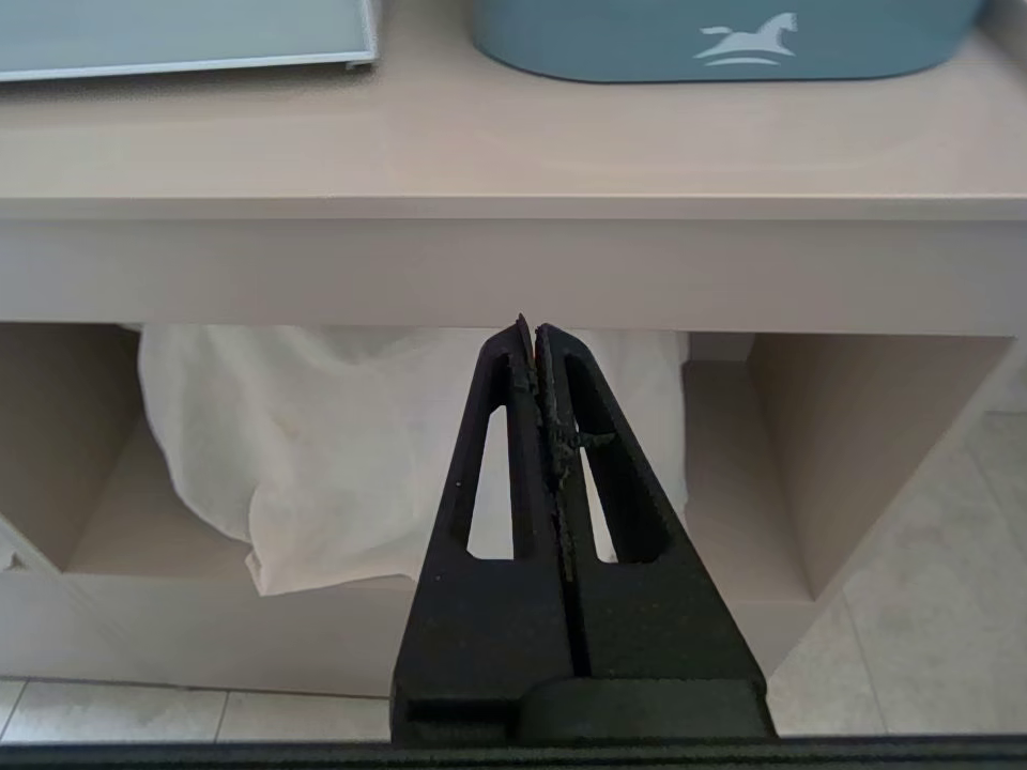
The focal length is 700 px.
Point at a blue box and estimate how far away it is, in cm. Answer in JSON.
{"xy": [603, 41], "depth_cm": 41.3}
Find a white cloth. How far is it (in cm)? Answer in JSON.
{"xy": [304, 415], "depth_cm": 65.5}
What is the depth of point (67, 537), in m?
0.766
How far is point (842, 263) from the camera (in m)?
0.382
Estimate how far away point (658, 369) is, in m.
0.633
